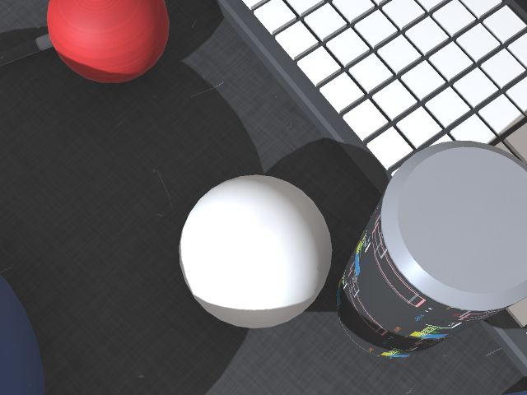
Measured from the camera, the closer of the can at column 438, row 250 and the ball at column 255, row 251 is the can.
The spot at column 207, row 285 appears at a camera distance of 27 cm.
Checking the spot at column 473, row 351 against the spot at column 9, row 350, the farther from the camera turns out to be the spot at column 473, row 351.
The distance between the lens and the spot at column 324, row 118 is 34 cm.
